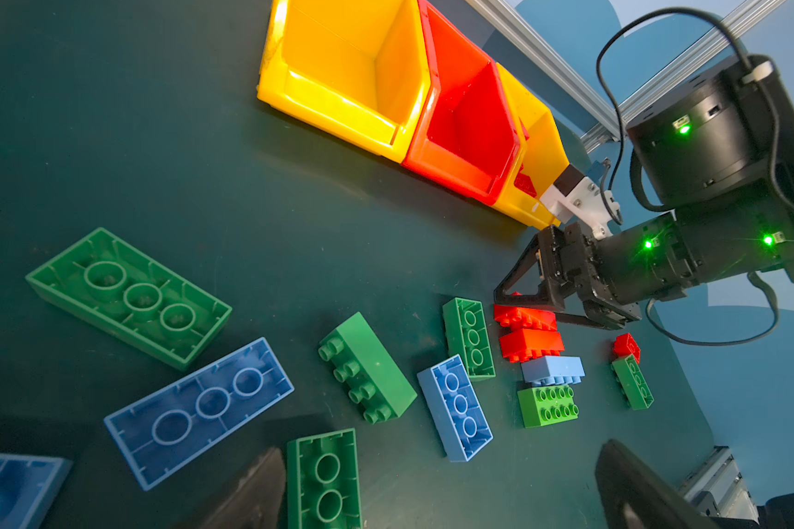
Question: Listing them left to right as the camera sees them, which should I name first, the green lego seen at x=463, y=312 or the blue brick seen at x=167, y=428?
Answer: the blue brick

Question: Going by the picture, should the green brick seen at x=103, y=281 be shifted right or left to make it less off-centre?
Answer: right

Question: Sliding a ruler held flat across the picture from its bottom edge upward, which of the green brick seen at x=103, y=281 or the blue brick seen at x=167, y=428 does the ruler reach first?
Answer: the blue brick

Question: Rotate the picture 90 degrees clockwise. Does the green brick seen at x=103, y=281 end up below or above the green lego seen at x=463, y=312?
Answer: above

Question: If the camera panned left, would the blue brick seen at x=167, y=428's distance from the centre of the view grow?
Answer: no

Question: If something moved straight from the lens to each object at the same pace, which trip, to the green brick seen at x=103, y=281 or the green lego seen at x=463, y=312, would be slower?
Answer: the green lego

